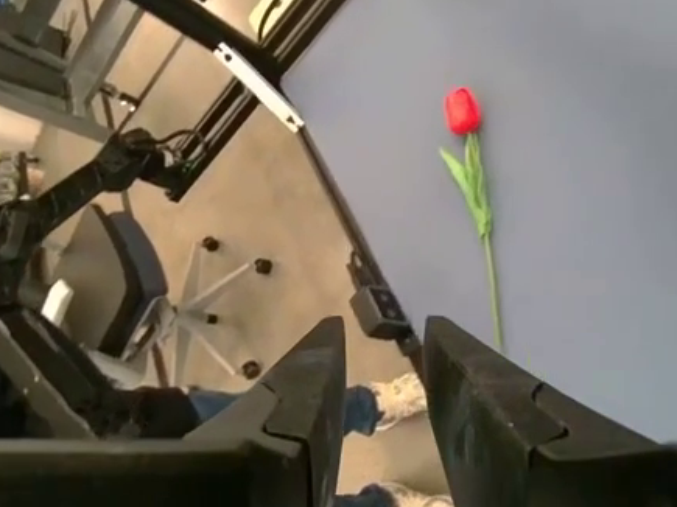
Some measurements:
What depth would a depth sensor at the camera report for the point at (x=73, y=269)? Tell me briefly. About 1799 millimeters.
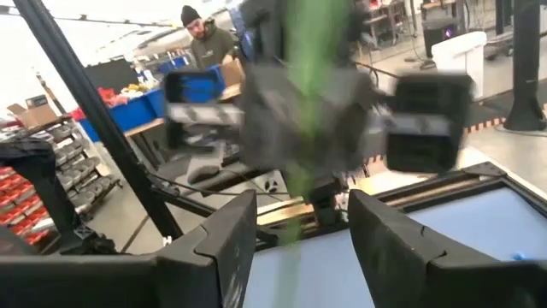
What depth would a depth sensor at the camera report for the point at (x=210, y=137)? Tell me briefly. About 197 millimeters.
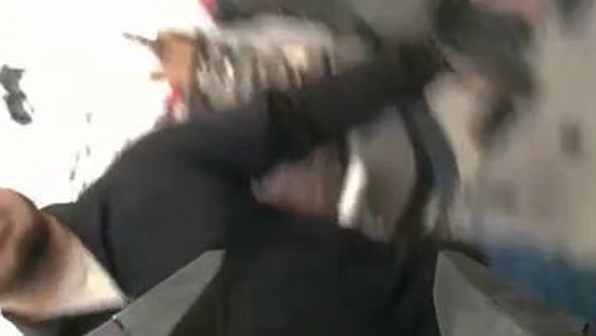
What depth would a depth sensor at the camera report for the point at (x=189, y=45)? Tell me briefly. About 4376 millimeters.
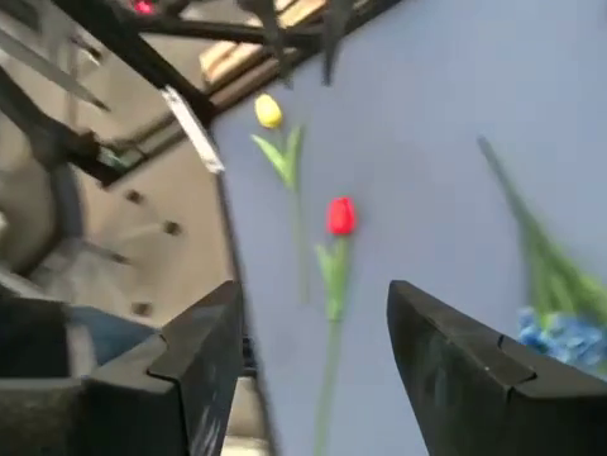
What depth would a depth sensor at the camera report for the point at (x=387, y=219)? Tell me briefly. About 518 millimeters.
